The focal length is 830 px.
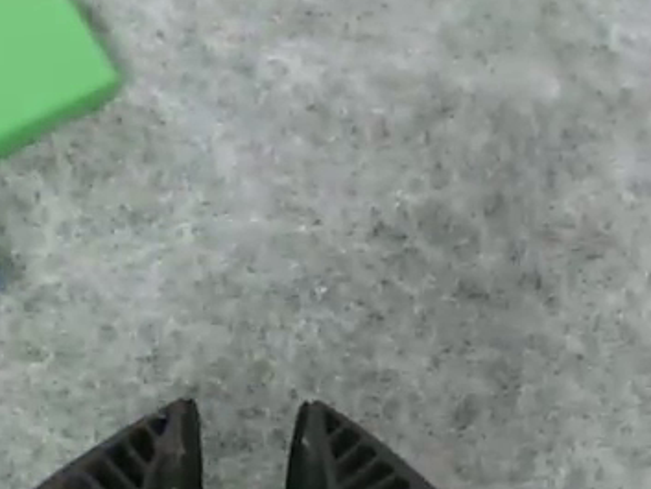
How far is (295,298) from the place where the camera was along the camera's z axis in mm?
152

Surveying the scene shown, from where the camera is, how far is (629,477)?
0.544 ft

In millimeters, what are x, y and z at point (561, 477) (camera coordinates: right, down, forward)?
(45, 45, 161)

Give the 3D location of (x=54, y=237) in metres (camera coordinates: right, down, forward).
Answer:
(-0.047, -0.001, 0.141)

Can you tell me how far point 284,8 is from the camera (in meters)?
0.161

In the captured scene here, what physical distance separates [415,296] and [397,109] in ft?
0.119

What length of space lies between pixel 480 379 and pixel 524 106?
0.056m

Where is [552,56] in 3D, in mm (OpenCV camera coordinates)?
(46, -38, 177)

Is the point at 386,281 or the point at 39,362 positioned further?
the point at 386,281

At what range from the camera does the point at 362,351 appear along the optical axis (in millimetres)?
154

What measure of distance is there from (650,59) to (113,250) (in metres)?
0.120

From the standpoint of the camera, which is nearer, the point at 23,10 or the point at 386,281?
the point at 23,10

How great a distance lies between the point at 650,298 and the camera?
17.4 centimetres

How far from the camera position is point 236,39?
15.7cm

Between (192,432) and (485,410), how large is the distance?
0.063 meters

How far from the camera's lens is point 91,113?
0.483ft

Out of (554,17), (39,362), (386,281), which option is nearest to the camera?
(39,362)

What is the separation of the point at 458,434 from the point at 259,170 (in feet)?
0.203

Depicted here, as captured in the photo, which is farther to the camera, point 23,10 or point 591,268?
point 591,268

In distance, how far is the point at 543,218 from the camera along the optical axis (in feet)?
0.558

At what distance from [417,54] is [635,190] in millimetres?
53

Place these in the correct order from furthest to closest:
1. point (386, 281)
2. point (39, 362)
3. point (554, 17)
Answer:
point (554, 17), point (386, 281), point (39, 362)

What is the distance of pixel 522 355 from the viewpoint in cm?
16.4
